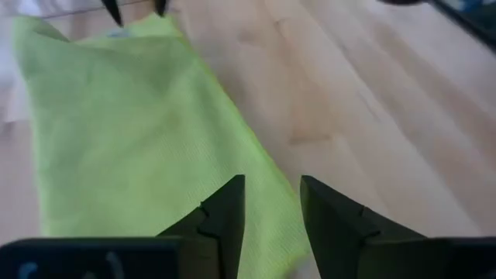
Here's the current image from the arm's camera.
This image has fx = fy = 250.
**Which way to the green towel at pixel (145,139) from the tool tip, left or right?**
left

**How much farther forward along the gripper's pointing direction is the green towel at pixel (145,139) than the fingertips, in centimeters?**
9.1 centimeters

